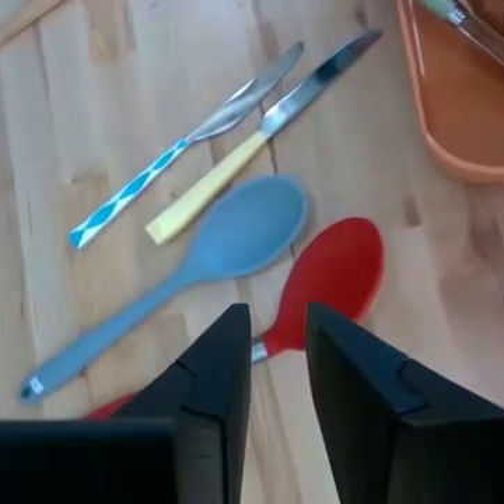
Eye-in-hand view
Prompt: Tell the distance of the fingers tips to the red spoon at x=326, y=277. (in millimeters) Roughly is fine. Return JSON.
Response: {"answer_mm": 179}

